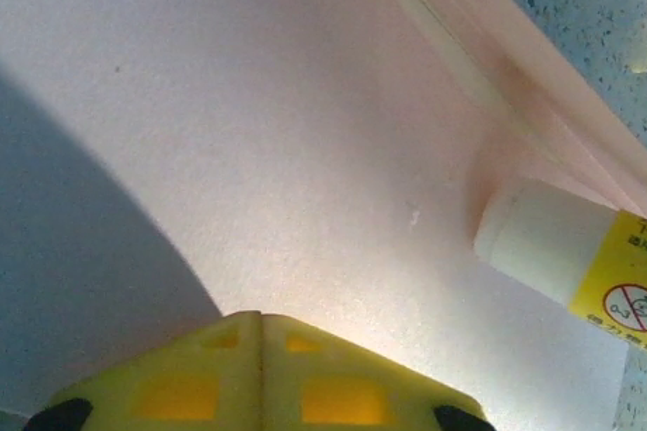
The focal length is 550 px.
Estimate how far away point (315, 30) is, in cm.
10.5
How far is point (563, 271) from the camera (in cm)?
11.5
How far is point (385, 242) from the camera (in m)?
0.12
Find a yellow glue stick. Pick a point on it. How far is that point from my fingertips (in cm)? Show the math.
Where the fingertips would meet: at (259, 346), depth ≈ 9.3 cm
Yellow glue stick: at (619, 268), depth ≈ 10.7 cm
Ahead = object depth − fingertip depth = 10.7 − 9.3 = 1.4 cm
Right of the fingertips ≈ 7.2 cm
Down from the fingertips ≈ -1.0 cm
Straight-line distance = √(ahead² + right² + down²) = √(1.4² + 7.2² + (-1.0)²) = 7.4 cm
